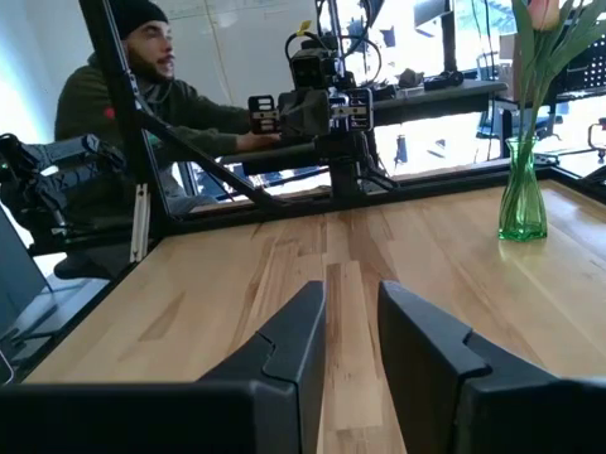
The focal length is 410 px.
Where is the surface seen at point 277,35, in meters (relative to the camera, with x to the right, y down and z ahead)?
(-0.190, -1.432, 3.090)

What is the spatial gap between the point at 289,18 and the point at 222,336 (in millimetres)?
3092

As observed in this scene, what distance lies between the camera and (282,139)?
118.5cm

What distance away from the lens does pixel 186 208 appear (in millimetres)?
859

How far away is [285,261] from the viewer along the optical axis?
597mm

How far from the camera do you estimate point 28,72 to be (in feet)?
10.65

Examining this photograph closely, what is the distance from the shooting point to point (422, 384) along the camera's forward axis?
2.84 inches

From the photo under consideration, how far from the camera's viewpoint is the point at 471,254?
1.701 feet

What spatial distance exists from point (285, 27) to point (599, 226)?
3.00 metres

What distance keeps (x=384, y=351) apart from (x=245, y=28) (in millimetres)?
3367

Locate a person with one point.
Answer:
[95,97]

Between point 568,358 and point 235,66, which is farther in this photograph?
point 235,66

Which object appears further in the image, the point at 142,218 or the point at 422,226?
the point at 142,218

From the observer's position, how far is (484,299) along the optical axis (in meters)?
0.42

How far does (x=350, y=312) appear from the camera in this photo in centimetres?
44.3

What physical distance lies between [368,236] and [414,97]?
61.3 centimetres

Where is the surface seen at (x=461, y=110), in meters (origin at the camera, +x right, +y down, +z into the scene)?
(0.432, -0.318, 1.102)

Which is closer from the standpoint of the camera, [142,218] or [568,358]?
[568,358]
